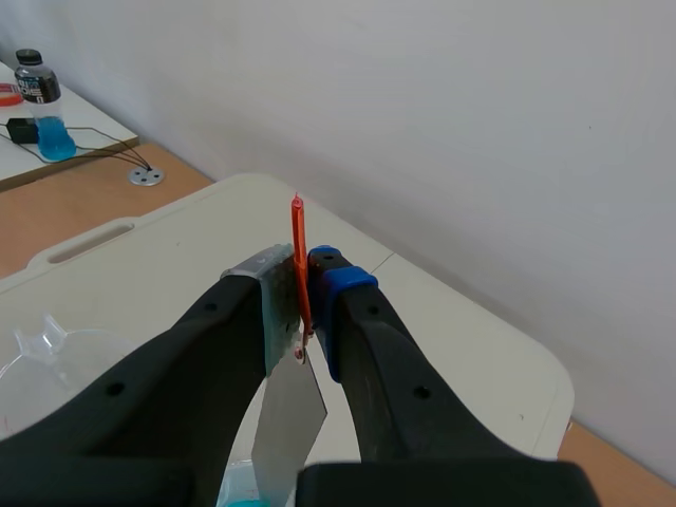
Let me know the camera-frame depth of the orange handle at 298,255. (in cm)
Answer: Its depth is about 11.9 centimetres.
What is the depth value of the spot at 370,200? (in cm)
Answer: I'd say 73.4 centimetres.
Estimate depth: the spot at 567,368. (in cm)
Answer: Its depth is about 66.0 centimetres.
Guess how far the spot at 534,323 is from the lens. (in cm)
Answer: About 65.6 centimetres from the camera.
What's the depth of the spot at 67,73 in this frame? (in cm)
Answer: I'd estimate 113.1 centimetres.
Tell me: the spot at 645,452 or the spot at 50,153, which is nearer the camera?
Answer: the spot at 645,452
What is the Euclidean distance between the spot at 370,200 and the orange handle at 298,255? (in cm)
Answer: Around 62.4 centimetres.
